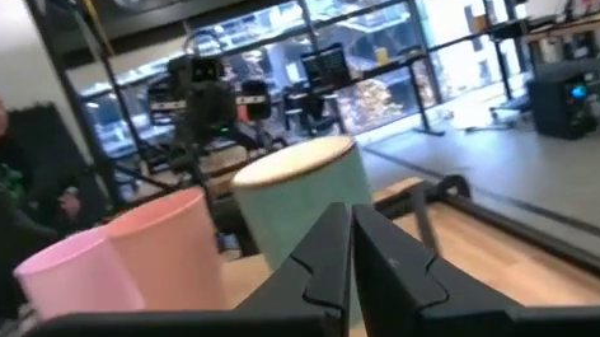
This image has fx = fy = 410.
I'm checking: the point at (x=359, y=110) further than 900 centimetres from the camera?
No.
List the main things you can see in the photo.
Cups, dark gripper, wooden surface, tables, dark equipment, windows
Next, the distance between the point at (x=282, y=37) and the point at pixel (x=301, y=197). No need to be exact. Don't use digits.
Four hundred eighty-seven centimetres.
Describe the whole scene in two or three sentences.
Pink, peach and green cups stand close together in front of a dark gripper, with a wooden surface nearby. Behind them is a blurry workspace with dark equipment, tables and large windows. The view is tilted.
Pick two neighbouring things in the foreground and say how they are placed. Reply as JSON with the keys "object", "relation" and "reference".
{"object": "peach cup", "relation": "next to", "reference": "pink cup"}
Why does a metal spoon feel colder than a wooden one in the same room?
Metal conducts heat away from your hand faster than wood does.
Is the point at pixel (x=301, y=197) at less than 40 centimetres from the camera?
Yes.
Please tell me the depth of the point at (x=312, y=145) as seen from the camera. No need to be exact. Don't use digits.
Thirty-two centimetres.
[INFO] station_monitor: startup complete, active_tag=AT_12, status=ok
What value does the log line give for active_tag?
AT_12
